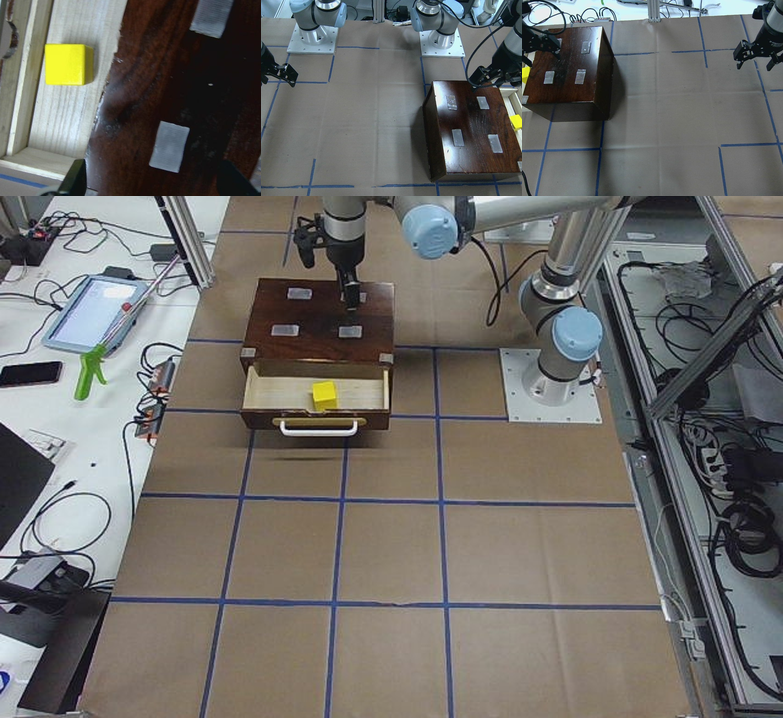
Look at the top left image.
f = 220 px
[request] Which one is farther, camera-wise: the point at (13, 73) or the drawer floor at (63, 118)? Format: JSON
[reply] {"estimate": "drawer floor at (63, 118)"}
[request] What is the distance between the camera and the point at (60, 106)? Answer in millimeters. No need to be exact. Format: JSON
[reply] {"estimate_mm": 313}
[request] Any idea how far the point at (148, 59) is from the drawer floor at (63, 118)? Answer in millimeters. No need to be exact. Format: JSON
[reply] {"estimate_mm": 164}
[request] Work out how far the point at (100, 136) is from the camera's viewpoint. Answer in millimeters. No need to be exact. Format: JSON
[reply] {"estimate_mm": 238}
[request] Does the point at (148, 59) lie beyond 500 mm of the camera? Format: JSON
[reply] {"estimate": false}
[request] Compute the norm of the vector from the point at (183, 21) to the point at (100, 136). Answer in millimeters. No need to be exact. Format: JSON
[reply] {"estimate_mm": 149}
